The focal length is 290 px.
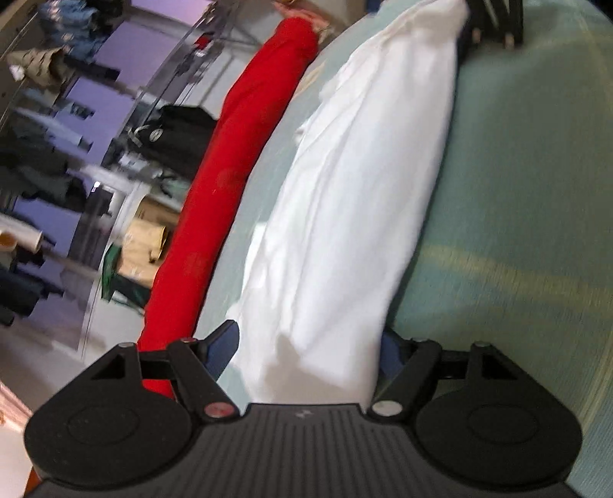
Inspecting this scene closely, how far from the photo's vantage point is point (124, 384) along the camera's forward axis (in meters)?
0.06

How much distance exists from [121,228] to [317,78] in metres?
2.10

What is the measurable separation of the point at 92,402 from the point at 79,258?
8.261 feet

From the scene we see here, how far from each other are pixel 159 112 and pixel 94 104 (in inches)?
28.19

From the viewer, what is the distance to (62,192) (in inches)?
49.57

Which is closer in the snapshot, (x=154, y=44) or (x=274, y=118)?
(x=274, y=118)

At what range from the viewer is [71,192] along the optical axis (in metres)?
1.31

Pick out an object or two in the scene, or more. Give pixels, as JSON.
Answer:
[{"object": "white garment", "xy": [345, 215]}]

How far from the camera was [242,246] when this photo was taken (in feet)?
1.47

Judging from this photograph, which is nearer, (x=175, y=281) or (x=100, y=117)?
(x=175, y=281)

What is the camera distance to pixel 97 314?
6.237ft

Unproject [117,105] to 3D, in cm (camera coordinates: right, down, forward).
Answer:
(-157.7, -130.8, 176.0)

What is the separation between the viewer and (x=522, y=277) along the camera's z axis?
83 millimetres

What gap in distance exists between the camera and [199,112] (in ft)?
5.61

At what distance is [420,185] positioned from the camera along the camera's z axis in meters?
0.14

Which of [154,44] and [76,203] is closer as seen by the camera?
[76,203]

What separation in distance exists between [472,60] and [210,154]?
0.65 metres

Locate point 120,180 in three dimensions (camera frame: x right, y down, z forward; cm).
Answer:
(-149.3, -64.4, 190.2)
